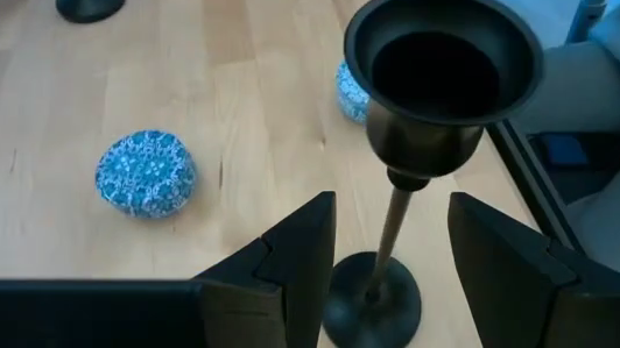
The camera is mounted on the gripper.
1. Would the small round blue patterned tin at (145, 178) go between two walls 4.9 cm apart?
no
